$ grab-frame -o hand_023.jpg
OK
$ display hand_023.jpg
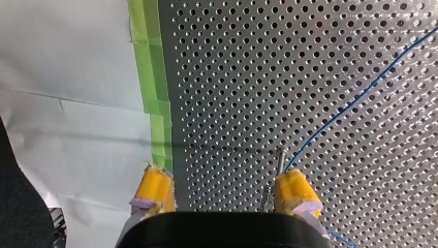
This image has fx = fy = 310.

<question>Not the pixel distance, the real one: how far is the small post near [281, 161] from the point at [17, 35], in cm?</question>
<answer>A string stretched from the small post near [281, 161] to the point at [17, 35] would measure 51.8 cm.</answer>
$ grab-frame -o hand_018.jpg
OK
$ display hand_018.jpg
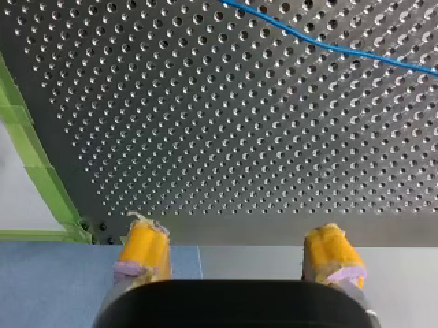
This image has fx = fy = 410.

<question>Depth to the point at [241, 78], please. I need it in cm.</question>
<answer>Relative to the camera, the point at [241, 78] sits at a depth of 41.6 cm.</answer>
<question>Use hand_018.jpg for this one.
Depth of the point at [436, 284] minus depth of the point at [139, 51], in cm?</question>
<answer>The depth of the point at [436, 284] exceeds that of the point at [139, 51] by 46.2 cm.</answer>
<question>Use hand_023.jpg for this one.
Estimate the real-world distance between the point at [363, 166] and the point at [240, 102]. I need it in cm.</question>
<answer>The distance separating the point at [363, 166] and the point at [240, 102] is roughly 21.8 cm.</answer>
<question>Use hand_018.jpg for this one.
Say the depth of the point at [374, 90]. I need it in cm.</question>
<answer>Looking through the camera, the point at [374, 90] is about 39.8 cm away.</answer>
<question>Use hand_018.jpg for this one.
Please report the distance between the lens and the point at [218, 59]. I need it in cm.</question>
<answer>The picture puts the point at [218, 59] at a depth of 40.8 cm.</answer>
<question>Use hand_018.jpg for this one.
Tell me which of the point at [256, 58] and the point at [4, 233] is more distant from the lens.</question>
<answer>From the camera's viewpoint, the farther of the point at [256, 58] and the point at [4, 233] is the point at [4, 233].</answer>
